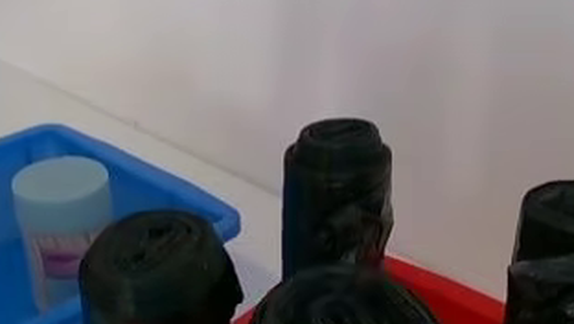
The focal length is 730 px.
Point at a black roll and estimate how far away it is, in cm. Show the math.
Position in the image: (335, 218)
Endpoints: (284, 197), (389, 197)
Apparent size = 389 − 284 = 105 px
True size ≈ 3.9 cm
Depth = focal length × true size ÷ apparent size = 730 × 3.9 ÷ 105 = 27.1 cm
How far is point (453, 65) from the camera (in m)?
0.412
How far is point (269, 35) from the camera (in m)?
0.496
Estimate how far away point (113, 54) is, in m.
0.619
